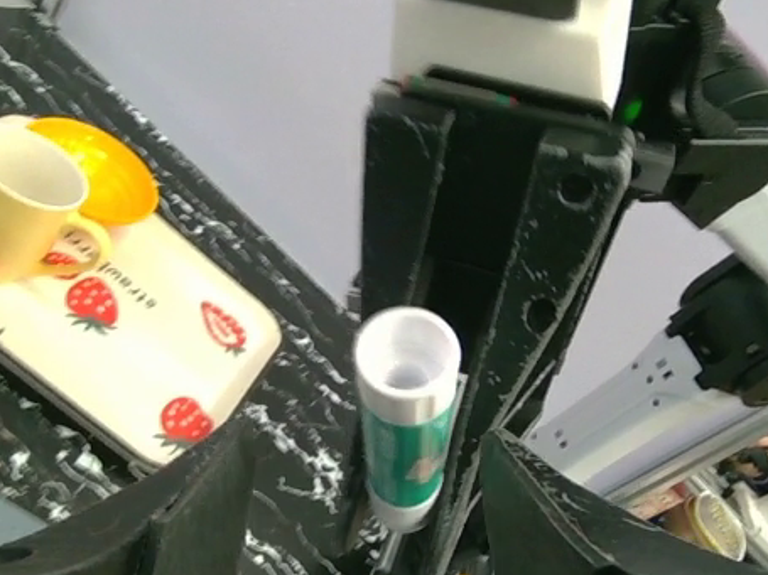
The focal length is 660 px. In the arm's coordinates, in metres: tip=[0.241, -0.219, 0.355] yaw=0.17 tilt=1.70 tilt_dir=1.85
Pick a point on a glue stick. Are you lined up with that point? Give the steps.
Glue stick: at (405, 346)
Where the gripper would land if it went straight down: (367, 439)
Error right in the image ≈ -0.013 m, ignoring height (the point only appears right of the landing spot because of the viewpoint)
Error up in the image ≈ -0.004 m
Image right, in the arm's axes = (cos(yaw), sin(yaw)) = (cos(0.17), sin(0.17)) = (0.986, 0.169)
Image up, in the arm's axes = (-sin(yaw), cos(yaw)) = (-0.169, 0.986)
Move = error right * image right + error up * image up = -0.013 * (0.986, 0.169) + (-0.004) * (-0.169, 0.986) = (-0.012, -0.006) m
Goal = tip + move = (0.241, -0.219) + (-0.012, -0.006) = (0.229, -0.225) m
Distance to move = sqrt((-0.012)^2 + (-0.006)^2) = 0.013 m
Lined up (within 0.02 m)? 0.013 < 0.02, so yes
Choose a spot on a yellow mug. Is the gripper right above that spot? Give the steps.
Yellow mug: at (0, 241)
Where the gripper would land if it went straight down: (367, 439)
Error right in the image ≈ -0.129 m
Error up in the image ≈ 0.317 m
Image right, in the arm's axes = (cos(yaw), sin(yaw)) = (cos(0.17), sin(0.17)) = (0.986, 0.169)
Image up, in the arm's axes = (-sin(yaw), cos(yaw)) = (-0.169, 0.986)
Move = error right * image right + error up * image up = -0.129 * (0.986, 0.169) + 0.317 * (-0.169, 0.986) = (-0.181, 0.291) m
Goal = tip + move = (0.241, -0.219) + (-0.181, 0.291) = (0.060, 0.072) m
Distance to move = sqrt((-0.181)^2 + 0.291^2) = 0.343 m
Lined up (within 0.02 m)? 0.343 >= 0.02, so no
